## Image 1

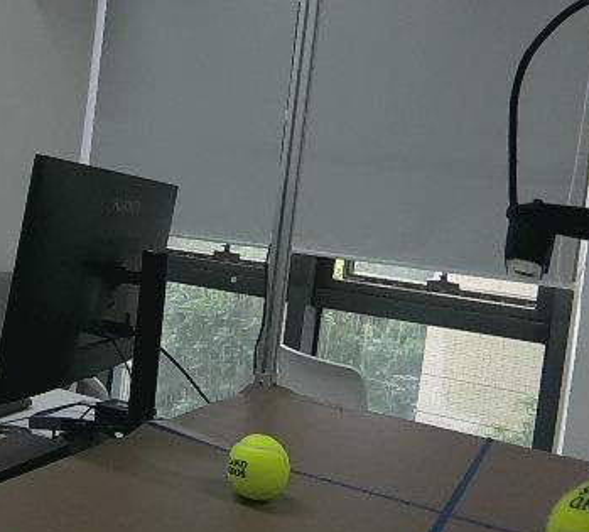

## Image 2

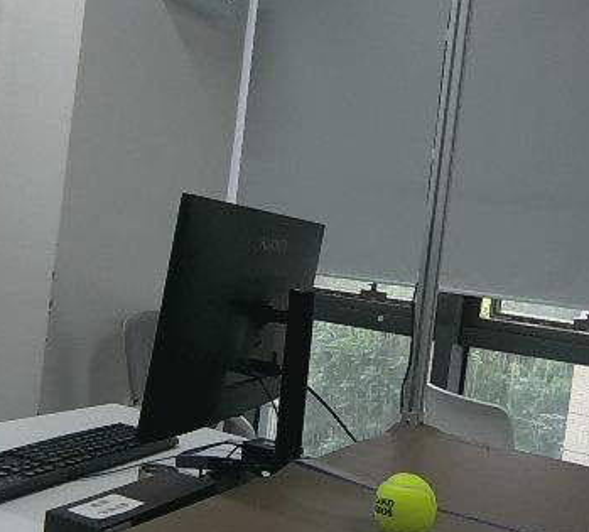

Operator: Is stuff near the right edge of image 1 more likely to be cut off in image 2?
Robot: yes
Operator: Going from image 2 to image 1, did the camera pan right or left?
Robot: right
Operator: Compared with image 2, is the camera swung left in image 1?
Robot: no
